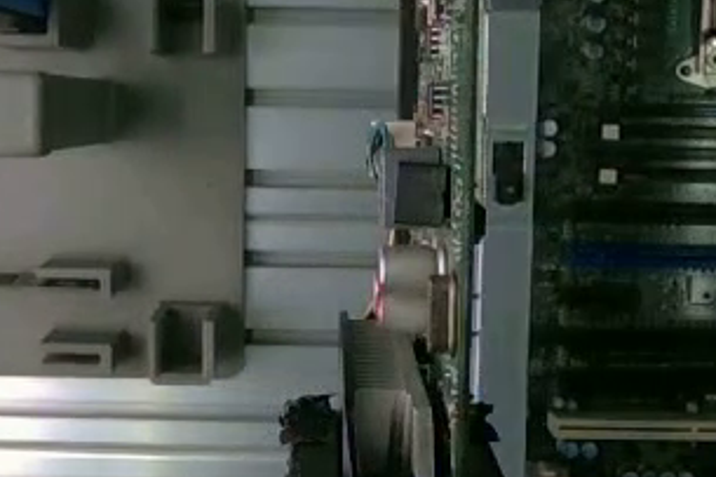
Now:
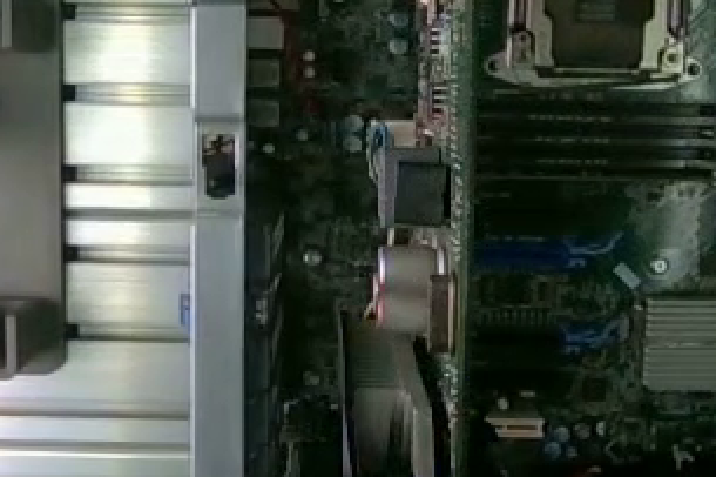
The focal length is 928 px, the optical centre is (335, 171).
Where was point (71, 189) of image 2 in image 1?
[252, 193]
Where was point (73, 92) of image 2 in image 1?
[254, 96]
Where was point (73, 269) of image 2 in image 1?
[254, 274]
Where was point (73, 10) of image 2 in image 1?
[253, 14]
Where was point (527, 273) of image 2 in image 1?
out of view
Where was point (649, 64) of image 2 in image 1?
out of view
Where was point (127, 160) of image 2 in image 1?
[310, 165]
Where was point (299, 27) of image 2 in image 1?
hidden
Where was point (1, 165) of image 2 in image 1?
[184, 170]
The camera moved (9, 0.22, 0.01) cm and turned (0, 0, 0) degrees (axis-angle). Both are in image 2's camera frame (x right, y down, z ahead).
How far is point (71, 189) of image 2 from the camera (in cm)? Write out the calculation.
Same point in image 1: (252, 193)
Lens distortion: small
Without the rotation = (252, 193) rotated by (0, 0, 0) degrees = (252, 193)
Shift in x = 252 - 71 = 181 px
Pixels from centre = 252 - 335 = -83 px
Depth = (focal length * move right - pixels from centre * move ahead) / shift = (928 * 9 - (-83) * 0.01) / 181 = (8352 - (-0.83)) / 181 = 8352.83 / 181 = 46.1 cm
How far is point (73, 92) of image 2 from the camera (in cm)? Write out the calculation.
Same point in image 1: (254, 96)
Lens distortion: small
Without the rotation = (254, 96) rotated by (0, 0, 0) degrees = (254, 96)
Shift in x = 254 - 73 = 181 px
Pixels from centre = 254 - 335 = -81 px
Depth = (focal length * move right - pixels from centre * move ahead) / shift = (928 * 9 - (-81) * 0.01) / 181 = (8352 - (-0.81)) / 181 = 8352.81 / 181 = 46.1 cm
